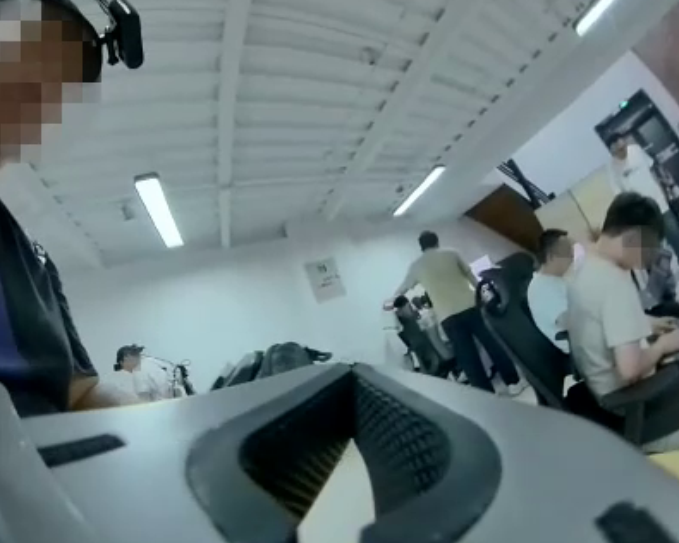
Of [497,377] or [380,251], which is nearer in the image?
[497,377]

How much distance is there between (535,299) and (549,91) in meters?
3.03

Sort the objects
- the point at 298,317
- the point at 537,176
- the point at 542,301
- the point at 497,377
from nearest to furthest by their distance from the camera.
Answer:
the point at 542,301
the point at 497,377
the point at 298,317
the point at 537,176

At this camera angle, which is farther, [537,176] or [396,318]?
[537,176]

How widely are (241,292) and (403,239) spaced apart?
9.648 ft

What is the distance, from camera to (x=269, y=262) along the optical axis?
12.121 feet

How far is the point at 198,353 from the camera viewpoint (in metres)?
2.96

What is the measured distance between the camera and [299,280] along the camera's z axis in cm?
371.3

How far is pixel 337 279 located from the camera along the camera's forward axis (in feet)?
12.76

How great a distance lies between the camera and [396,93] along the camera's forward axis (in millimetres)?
2061

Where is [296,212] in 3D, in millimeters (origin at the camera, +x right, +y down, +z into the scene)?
(-658, -893, 3810)

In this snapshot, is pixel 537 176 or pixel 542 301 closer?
pixel 542 301

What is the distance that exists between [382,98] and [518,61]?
1.71 m

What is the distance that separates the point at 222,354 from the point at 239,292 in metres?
0.83

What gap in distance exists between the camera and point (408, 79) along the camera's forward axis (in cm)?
189.2

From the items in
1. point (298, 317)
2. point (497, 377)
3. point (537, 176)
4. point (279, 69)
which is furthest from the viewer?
point (537, 176)

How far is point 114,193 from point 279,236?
2.36 meters

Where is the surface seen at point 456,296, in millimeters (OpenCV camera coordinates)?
(1027, 236, 2161)

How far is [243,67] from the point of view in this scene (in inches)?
56.64

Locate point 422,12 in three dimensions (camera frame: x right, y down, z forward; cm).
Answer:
(61.0, -192.3, 131.1)

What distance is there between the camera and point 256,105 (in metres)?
1.81

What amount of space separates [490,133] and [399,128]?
172.1 cm

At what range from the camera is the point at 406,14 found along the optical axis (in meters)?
1.31
